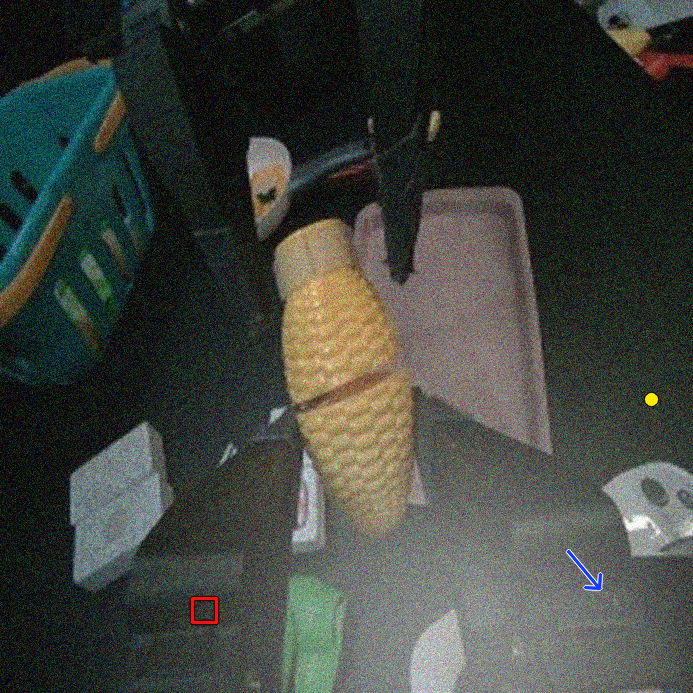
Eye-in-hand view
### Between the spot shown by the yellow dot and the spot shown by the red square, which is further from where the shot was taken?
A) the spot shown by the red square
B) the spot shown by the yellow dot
B

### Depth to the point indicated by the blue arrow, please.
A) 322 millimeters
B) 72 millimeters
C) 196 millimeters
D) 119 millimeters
B

